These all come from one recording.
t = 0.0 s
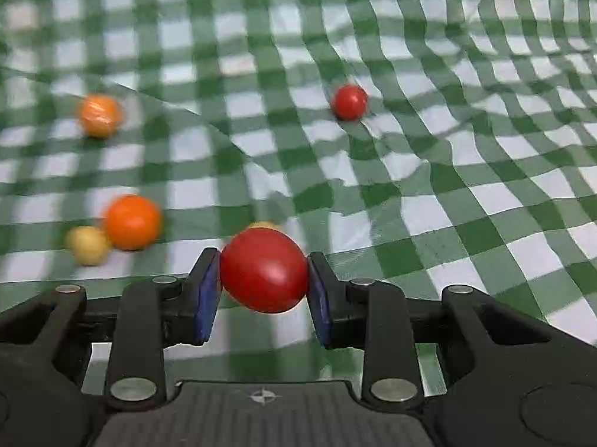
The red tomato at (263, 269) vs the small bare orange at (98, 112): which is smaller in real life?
The red tomato.
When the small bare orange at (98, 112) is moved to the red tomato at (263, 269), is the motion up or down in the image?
Down.
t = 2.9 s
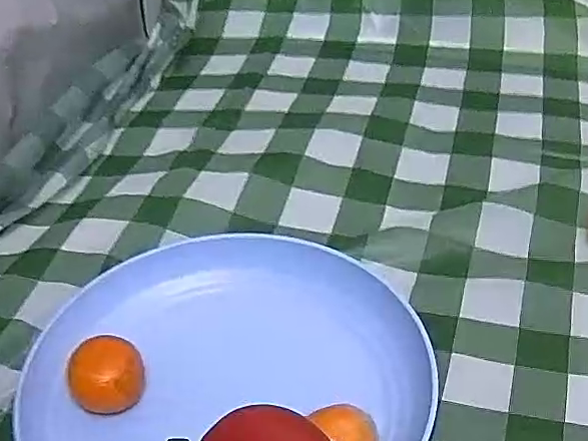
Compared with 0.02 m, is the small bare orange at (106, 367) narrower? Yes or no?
No.
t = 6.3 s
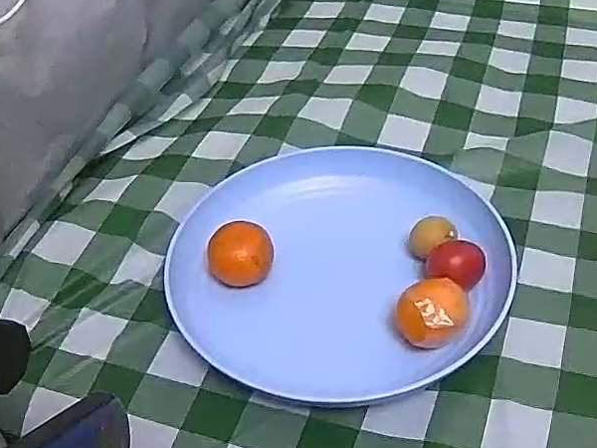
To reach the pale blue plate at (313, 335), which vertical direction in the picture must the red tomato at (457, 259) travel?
Down.
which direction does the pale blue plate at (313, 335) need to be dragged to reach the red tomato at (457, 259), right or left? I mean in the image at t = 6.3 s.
Right.
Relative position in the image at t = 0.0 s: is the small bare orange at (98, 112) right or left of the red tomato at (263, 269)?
Left.
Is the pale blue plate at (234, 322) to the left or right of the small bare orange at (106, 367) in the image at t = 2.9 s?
Right.
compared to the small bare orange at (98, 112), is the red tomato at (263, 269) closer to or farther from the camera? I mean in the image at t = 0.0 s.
Closer.
